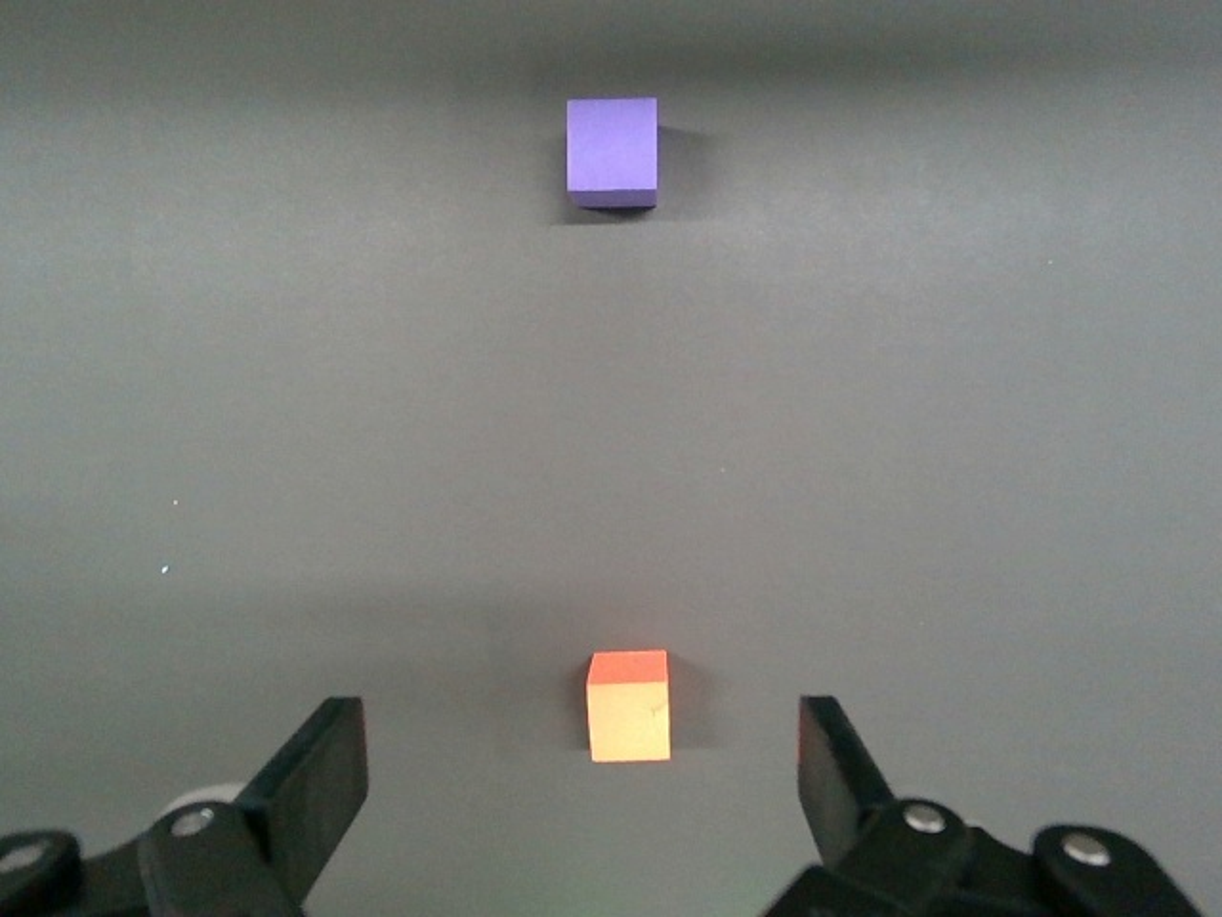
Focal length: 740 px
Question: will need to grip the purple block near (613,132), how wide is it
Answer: About 6.0 centimetres.

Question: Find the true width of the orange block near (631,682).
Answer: 6.1 centimetres

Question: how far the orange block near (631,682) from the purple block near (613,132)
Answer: About 39.9 centimetres, straight-line.

